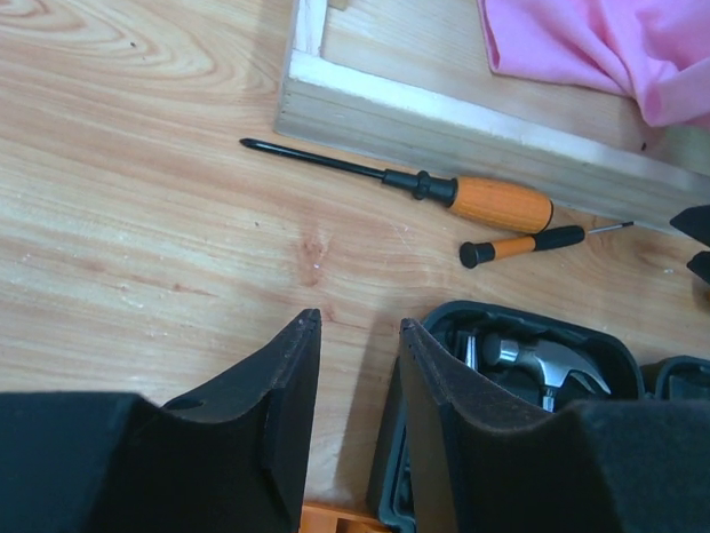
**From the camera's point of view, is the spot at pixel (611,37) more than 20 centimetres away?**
yes

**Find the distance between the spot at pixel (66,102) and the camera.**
22.3 centimetres or so.

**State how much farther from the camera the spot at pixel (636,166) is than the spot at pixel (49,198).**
5.0 centimetres more distance.

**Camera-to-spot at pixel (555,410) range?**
It's 23.8 centimetres away.

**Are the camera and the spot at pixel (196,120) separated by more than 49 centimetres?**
no

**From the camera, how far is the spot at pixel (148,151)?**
The depth is 22.8 centimetres.

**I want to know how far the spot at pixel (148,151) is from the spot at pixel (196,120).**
It's about 3.1 centimetres.

